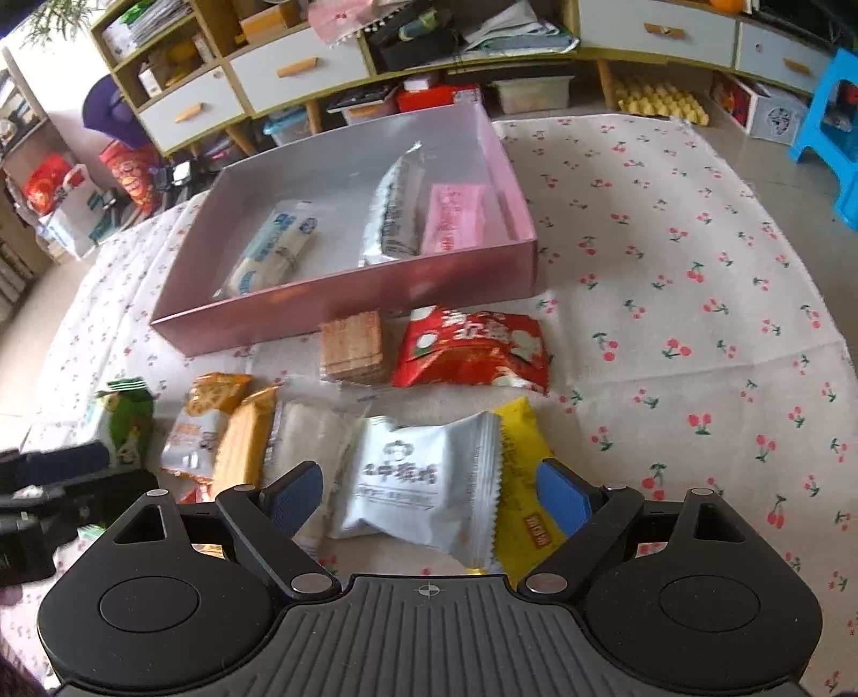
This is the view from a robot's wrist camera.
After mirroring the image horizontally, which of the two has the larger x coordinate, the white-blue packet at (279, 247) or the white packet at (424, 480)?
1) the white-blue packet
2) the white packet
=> 1
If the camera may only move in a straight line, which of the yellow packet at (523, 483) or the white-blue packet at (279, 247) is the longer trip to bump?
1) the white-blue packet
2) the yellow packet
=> 1
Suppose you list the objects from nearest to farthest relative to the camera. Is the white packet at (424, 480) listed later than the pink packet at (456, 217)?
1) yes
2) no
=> 2
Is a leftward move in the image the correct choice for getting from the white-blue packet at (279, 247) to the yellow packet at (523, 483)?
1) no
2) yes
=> 1
